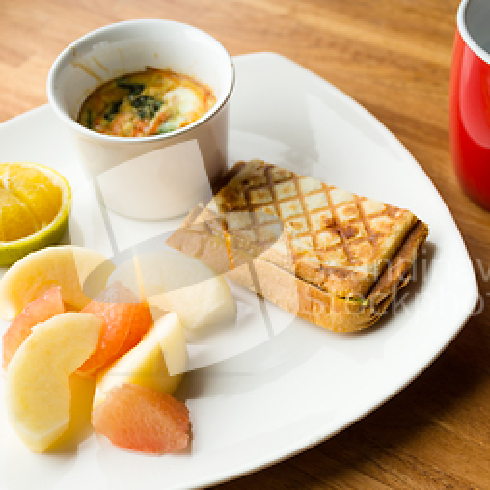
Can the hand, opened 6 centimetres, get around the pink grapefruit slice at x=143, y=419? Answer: Yep
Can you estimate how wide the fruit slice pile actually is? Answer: About 10.4 centimetres
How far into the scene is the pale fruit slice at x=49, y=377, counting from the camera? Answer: About 41.7 centimetres
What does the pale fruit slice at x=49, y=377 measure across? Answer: About 2.7 centimetres
